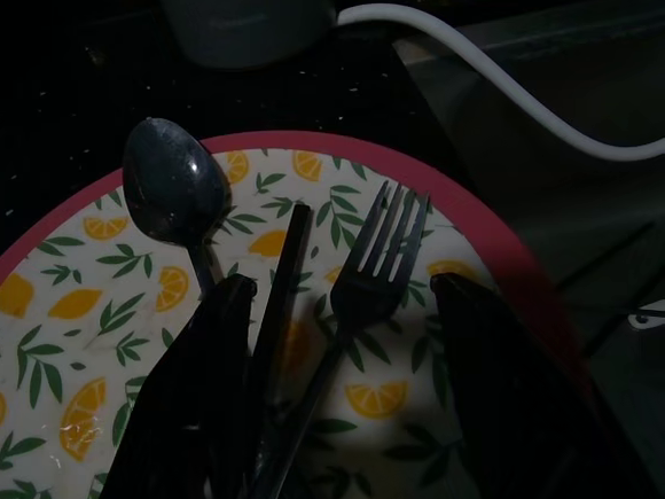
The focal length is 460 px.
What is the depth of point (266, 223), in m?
0.189
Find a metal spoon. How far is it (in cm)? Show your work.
Location: (174, 186)
Edge pixels: (145, 235), (216, 164)
Size in pixels = √((216 − 145)² + (235 − 164)²) = 100 px
Physical size ≈ 4.1 cm
Depth = focal length × physical size / size in pixels = 460 × 4.1 / 100 = 18.9 cm
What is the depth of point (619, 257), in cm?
41.2
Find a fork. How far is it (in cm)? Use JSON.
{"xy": [365, 298], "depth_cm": 15.7}
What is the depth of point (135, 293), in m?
0.178
